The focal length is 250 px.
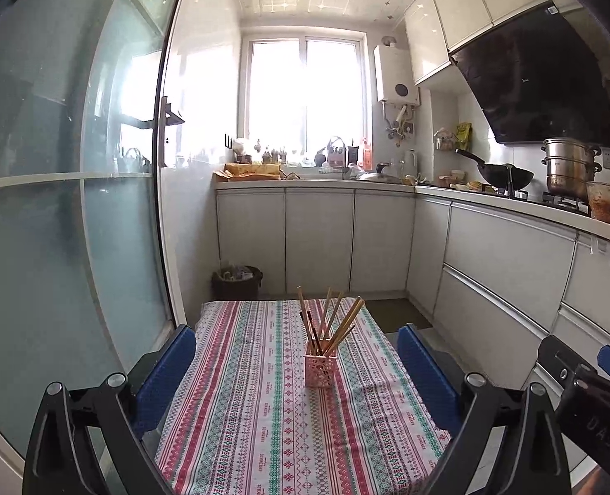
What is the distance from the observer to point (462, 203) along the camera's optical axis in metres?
1.008

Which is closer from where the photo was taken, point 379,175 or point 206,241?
point 206,241

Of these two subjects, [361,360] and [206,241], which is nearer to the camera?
[361,360]

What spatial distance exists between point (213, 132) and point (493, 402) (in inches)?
59.73

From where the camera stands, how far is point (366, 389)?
0.528 meters

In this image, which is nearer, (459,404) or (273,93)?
(459,404)

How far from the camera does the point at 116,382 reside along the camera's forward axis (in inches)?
2.36

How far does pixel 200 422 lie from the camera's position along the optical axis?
0.405 metres

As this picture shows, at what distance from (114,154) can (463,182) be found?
201.6 cm

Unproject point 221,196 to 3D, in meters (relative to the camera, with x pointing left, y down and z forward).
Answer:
(0.478, -0.295, 1.389)

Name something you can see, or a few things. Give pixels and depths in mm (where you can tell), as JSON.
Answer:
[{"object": "striped tablecloth", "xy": [257, 421], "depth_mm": 434}, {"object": "glass door", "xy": [50, 235]}, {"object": "dark bin", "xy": [237, 283], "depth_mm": 1254}, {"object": "pink perforated holder", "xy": [319, 366], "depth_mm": 530}]

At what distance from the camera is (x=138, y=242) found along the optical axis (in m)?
0.439

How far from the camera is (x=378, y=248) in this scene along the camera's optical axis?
154.0 cm

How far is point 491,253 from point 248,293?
1162 millimetres

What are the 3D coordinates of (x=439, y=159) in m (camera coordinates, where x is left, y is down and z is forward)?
(-0.998, -0.663, 1.632)

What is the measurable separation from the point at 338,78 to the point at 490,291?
6.528 ft

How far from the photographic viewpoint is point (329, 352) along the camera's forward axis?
55.9 centimetres

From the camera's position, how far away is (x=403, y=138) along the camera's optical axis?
6.105 feet
